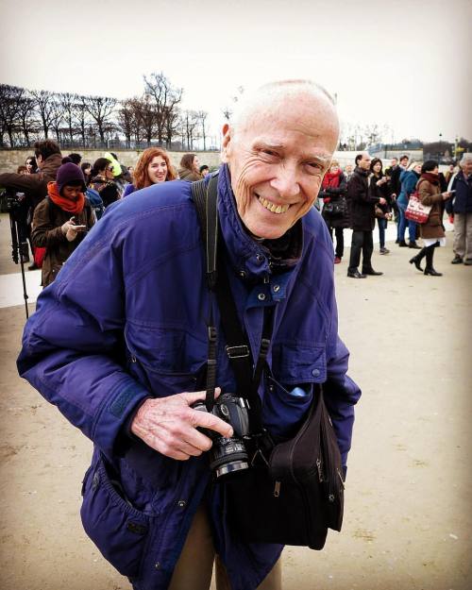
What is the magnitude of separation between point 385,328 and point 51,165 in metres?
4.07

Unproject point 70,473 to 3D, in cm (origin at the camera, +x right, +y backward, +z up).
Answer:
(-99, -292, -107)

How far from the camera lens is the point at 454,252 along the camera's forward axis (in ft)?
29.9

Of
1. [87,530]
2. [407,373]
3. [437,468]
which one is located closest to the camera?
[87,530]

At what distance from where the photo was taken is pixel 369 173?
802cm

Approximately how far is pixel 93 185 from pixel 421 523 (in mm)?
6223

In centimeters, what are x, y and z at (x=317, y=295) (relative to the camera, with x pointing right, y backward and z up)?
(24, -140, 0)

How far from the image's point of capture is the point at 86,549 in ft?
7.73

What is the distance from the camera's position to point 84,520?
1.38 m

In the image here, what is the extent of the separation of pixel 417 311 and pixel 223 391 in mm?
5317

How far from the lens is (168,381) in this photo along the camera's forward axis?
1.23m

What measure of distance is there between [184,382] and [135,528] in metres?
0.42

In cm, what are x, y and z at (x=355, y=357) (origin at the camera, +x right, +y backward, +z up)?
(114, -465, -60)

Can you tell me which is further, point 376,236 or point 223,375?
point 376,236

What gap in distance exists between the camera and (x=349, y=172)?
67.0 feet

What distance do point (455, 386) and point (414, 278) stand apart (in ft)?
13.4

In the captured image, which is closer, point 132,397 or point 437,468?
point 132,397

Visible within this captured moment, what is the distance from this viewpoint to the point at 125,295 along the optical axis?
1232 mm

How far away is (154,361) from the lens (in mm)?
1220

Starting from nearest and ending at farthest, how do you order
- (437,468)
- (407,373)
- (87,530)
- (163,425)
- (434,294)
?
1. (163,425)
2. (87,530)
3. (437,468)
4. (407,373)
5. (434,294)

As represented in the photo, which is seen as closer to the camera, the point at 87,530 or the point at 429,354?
the point at 87,530

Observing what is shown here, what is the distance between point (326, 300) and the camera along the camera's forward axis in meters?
1.43

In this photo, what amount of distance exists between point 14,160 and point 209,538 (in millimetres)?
21558
